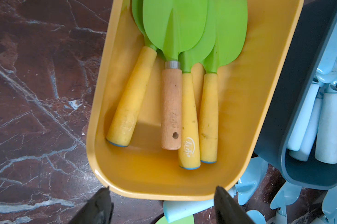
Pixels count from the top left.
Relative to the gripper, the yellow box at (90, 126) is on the left.
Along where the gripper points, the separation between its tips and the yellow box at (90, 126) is 33 millimetres.
